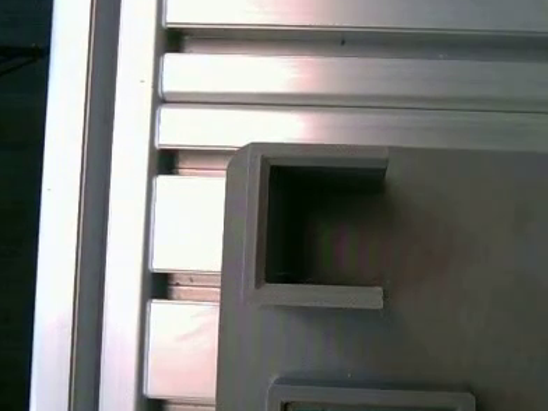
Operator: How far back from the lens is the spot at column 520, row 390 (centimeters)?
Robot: 15.5
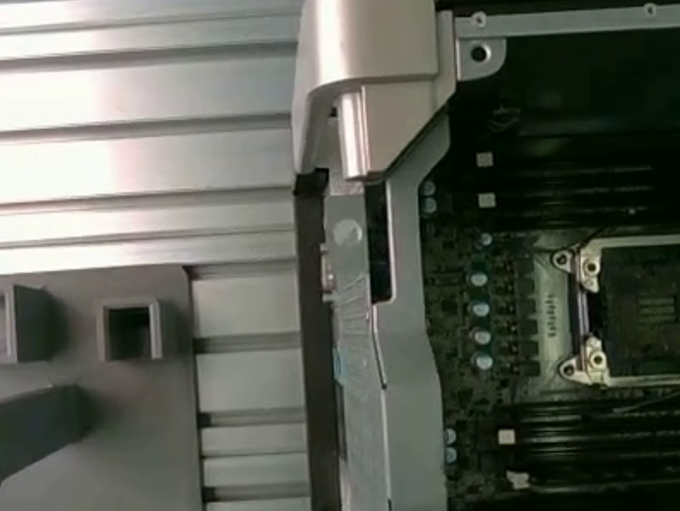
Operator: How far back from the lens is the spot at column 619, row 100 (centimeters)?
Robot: 32.1
